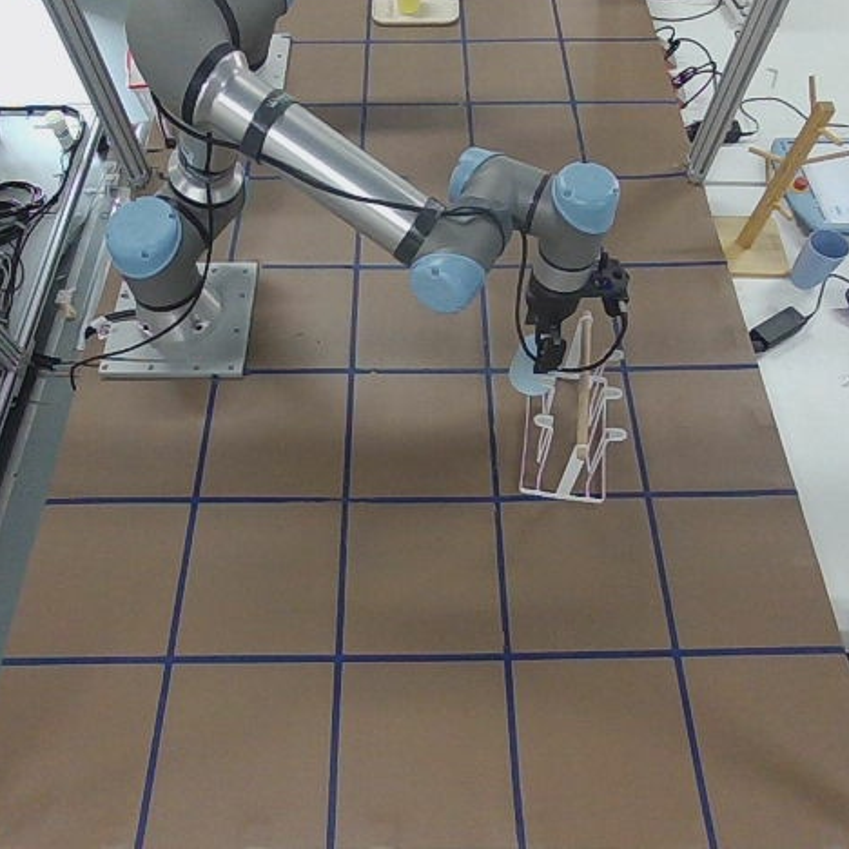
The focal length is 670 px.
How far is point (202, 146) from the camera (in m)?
0.96
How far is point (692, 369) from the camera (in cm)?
117.5
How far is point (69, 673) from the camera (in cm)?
93.3
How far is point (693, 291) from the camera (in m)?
1.26
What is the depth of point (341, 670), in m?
0.94
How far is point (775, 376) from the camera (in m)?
1.26
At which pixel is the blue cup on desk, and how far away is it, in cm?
(824, 249), 130.1 cm
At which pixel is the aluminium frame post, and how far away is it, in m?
(742, 77), 1.198 m
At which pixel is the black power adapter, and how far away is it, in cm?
(790, 320), 129.8 cm
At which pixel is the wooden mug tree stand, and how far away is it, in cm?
(759, 242), 140.0 cm
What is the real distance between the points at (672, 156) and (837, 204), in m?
0.37
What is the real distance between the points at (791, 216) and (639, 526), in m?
0.85
